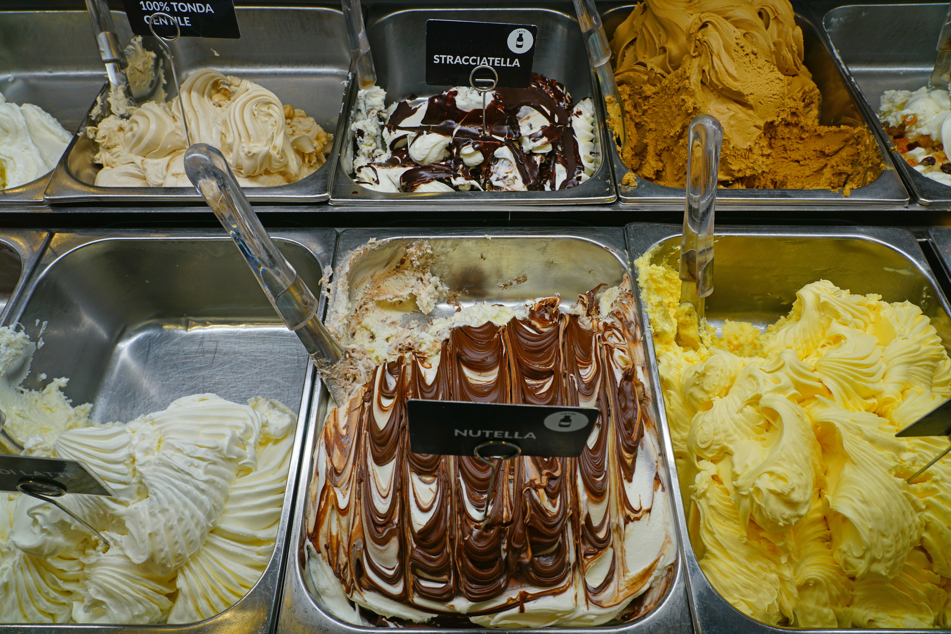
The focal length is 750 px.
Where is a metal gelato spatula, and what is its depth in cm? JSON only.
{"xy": [264, 260], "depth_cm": 49.9}
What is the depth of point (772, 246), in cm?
65.1
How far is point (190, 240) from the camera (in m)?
0.667
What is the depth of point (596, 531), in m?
0.480
